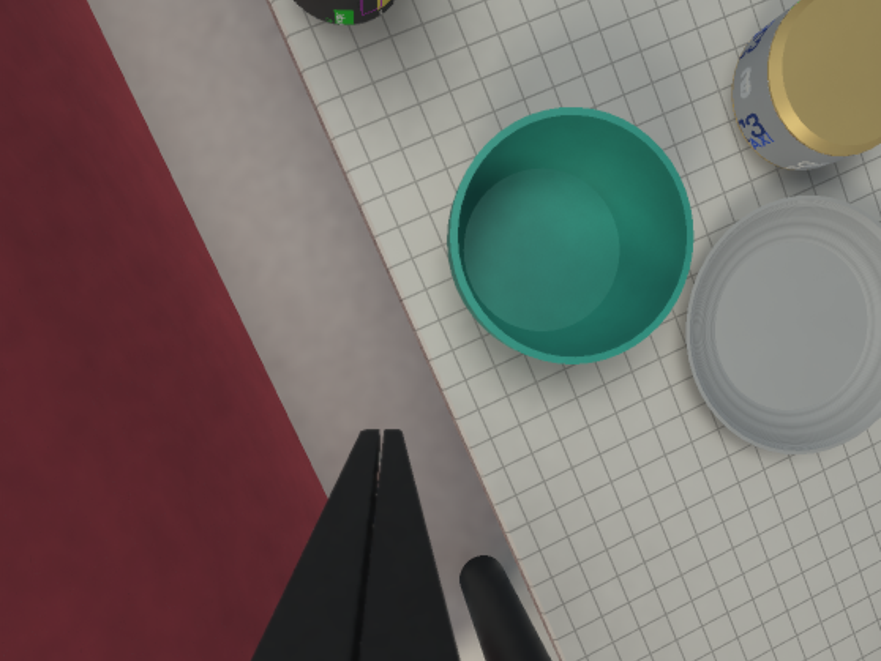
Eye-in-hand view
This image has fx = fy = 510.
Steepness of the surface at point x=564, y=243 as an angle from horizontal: 0°
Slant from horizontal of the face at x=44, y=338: 90°
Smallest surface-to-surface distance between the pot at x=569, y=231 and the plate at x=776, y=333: 32 mm
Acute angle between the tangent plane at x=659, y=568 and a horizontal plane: 0°
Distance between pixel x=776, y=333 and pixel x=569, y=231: 140 mm
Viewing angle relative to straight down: 8°
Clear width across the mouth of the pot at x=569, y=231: 108 mm
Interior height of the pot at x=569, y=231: 45 mm
